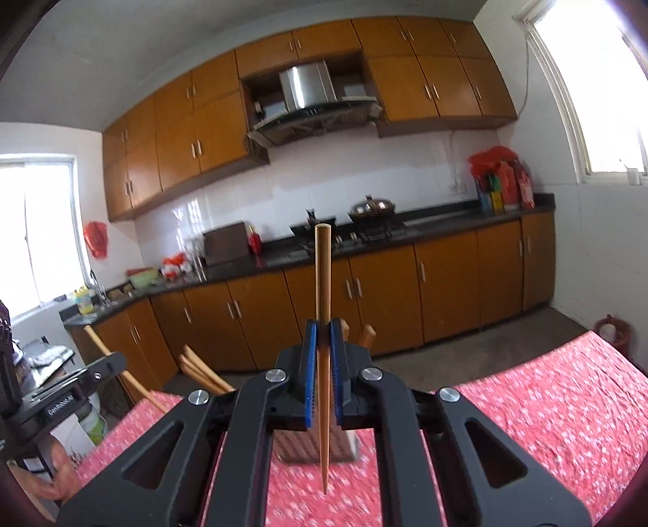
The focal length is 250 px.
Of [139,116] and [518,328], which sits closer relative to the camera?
[518,328]

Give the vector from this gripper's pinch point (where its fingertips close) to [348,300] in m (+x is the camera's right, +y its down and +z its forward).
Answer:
(0.143, 0.184, 1.337)

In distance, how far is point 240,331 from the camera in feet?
5.179

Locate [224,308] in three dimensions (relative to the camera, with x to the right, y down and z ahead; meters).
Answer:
(-0.658, 0.298, 1.548)

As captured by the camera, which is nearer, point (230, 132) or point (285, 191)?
point (230, 132)

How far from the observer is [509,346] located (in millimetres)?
1220

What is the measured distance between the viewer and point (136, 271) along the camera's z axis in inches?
73.71

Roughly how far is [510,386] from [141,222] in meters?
2.984

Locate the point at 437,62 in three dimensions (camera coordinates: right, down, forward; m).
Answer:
(0.830, -1.469, 1.242)

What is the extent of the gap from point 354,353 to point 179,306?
1.852 m

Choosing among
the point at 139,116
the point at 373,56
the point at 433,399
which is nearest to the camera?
the point at 433,399

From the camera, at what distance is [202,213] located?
2.031 meters

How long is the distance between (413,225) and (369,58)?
4.152ft

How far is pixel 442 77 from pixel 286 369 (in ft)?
6.585

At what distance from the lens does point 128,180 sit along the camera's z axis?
1.630 metres

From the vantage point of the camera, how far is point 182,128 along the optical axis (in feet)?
4.933

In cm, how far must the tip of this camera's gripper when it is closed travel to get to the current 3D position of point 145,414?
67.2

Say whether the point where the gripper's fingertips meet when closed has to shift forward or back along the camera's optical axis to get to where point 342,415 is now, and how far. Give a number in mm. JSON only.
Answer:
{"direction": "back", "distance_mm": 64}

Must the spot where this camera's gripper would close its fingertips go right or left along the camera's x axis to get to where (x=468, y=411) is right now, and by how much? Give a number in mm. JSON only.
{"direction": "right", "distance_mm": 42}

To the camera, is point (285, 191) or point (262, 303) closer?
point (262, 303)

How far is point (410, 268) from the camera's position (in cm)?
139.0

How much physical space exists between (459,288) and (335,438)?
4.519 ft

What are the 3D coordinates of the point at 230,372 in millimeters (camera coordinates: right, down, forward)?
(-719, 839, 1712)

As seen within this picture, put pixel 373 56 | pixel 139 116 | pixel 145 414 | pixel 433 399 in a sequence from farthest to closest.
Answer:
pixel 139 116, pixel 373 56, pixel 145 414, pixel 433 399

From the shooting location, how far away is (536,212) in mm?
1217

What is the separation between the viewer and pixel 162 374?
5.029ft

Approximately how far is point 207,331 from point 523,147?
281.3cm
